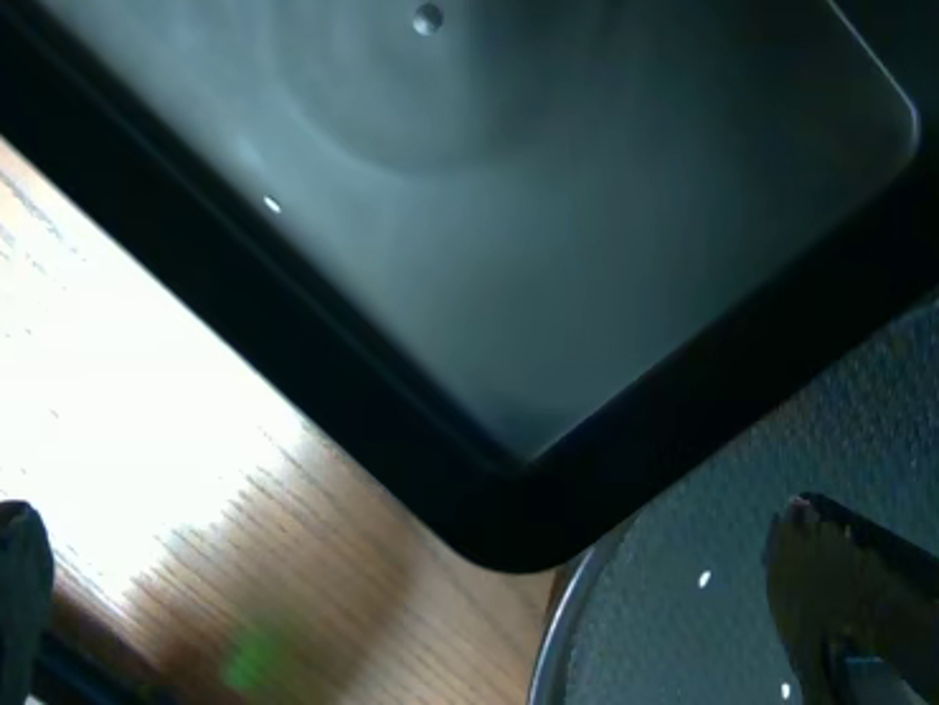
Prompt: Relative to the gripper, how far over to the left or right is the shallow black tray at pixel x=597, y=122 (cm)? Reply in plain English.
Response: To be in line with the shallow black tray at pixel x=597, y=122, the fingertips should slide 5.4 cm right.

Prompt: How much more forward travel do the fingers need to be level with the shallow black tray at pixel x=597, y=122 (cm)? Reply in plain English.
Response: The shallow black tray at pixel x=597, y=122 lies ahead of the gripper tips, along the gripper axis, by 15.8 cm.

